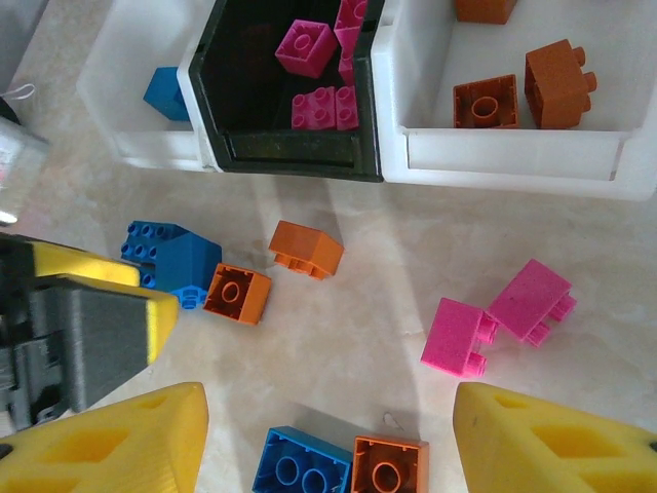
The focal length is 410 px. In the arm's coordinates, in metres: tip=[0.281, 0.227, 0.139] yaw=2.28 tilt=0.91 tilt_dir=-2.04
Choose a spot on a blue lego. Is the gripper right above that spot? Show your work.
Blue lego: at (300, 462)
Spot straight below the gripper: (443, 404)
Gap right in the picture ≈ -0.070 m
Gap up in the picture ≈ -0.027 m
Picture right, in the arm's axes = (cos(yaw), sin(yaw)) = (cos(2.28), sin(2.28)) = (-0.651, 0.759)
Picture up, in the arm's axes = (-sin(yaw), cos(yaw)) = (-0.759, -0.651)
Move = gap right × picture right + gap up × picture up = -0.070 × (-0.651, 0.759) + (-0.027) × (-0.759, -0.651) = (0.066, -0.036) m
Goal = tip + move = (0.281, 0.227) + (0.066, -0.036) = (0.347, 0.191) m
Distance to move = √(0.066² + (-0.036)²) = 0.075 m
Lined up (within 0.02 m)? 0.075 ≥ 0.02, so no
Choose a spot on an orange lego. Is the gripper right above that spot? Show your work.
Orange lego: at (306, 251)
Spot straight below the gripper: (443, 404)
Gap right in the picture ≈ -0.061 m
Gap up in the picture ≈ 0.081 m
Picture right, in the arm's axes = (cos(yaw), sin(yaw)) = (cos(2.28), sin(2.28)) = (-0.651, 0.759)
Picture up, in the arm's axes = (-sin(yaw), cos(yaw)) = (-0.759, -0.651)
Move = gap right × picture right + gap up × picture up = -0.061 × (-0.651, 0.759) + 0.081 × (-0.759, -0.651) = (-0.022, -0.099) m
Goal = tip + move = (0.281, 0.227) + (-0.022, -0.099) = (0.259, 0.128) m
Distance to move = √((-0.022)² + (-0.099)²) = 0.101 m
Lined up (within 0.02 m)? 0.101 ≥ 0.02, so no
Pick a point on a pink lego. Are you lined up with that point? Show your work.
Pink lego: at (537, 295)
Spot straight below the gripper: (443, 404)
Gap right in the picture ≈ 0.049 m
Gap up in the picture ≈ 0.043 m
Picture right, in the arm's axes = (cos(yaw), sin(yaw)) = (cos(2.28), sin(2.28)) = (-0.651, 0.759)
Picture up, in the arm's axes = (-sin(yaw), cos(yaw)) = (-0.759, -0.651)
Move = gap right × picture right + gap up × picture up = 0.049 × (-0.651, 0.759) + 0.043 × (-0.759, -0.651) = (-0.065, 0.009) m
Goal = tip + move = (0.281, 0.227) + (-0.065, 0.009) = (0.216, 0.236) m
Distance to move = √((-0.065)² + 0.009²) = 0.066 m
Lined up (within 0.02 m)? 0.066 ≥ 0.02, so no
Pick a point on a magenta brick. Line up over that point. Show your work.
Magenta brick: at (306, 48)
Spot straight below the gripper: (443, 404)
Gap right in the picture ≈ -0.065 m
Gap up in the picture ≈ 0.235 m
Picture right, in the arm's axes = (cos(yaw), sin(yaw)) = (cos(2.28), sin(2.28)) = (-0.651, 0.759)
Picture up, in the arm's axes = (-sin(yaw), cos(yaw)) = (-0.759, -0.651)
Move = gap right × picture right + gap up × picture up = -0.065 × (-0.651, 0.759) + 0.235 × (-0.759, -0.651) = (-0.136, -0.202) m
Goal = tip + move = (0.281, 0.227) + (-0.136, -0.202) = (0.145, 0.025) m
Distance to move = √((-0.136)² + (-0.202)²) = 0.244 m
Lined up already (within 0.02 m)? 0.244 ≥ 0.02, so no
